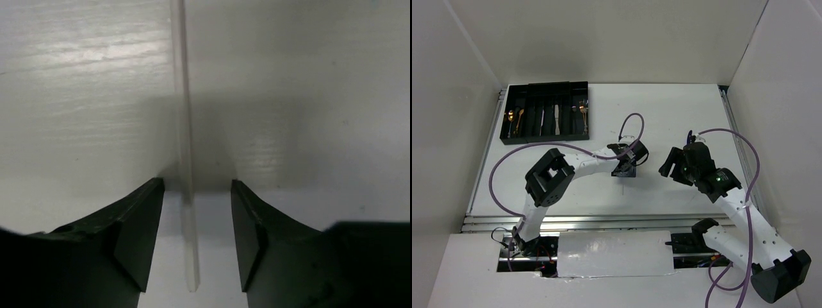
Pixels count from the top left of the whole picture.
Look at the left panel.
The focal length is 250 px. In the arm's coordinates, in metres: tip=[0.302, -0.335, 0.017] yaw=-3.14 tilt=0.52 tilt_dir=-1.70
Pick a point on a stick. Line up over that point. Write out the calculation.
Stick: pixel (181, 96)
Where the gripper would land: (194, 182)
Offset right in the image ≈ -0.006 m
Offset up in the image ≈ 0.051 m
Image right, in the arm's axes = (cos(yaw), sin(yaw)) = (cos(-3.14), sin(-3.14)) = (-1.000, -0.002)
Image up, in the arm's axes = (-sin(yaw), cos(yaw)) = (0.002, -1.000)
Move = offset right × image right + offset up × image up = -0.006 × (-1.000, -0.002) + 0.051 × (0.002, -1.000) = (0.006, -0.051) m
New position = tip + move = (0.302, -0.335) + (0.006, -0.051) = (0.308, -0.386) m
Length of the move = √(0.006² + (-0.051)²) = 0.051 m
Lined up already (within 0.02 m)? 0.051 ≥ 0.02, so no
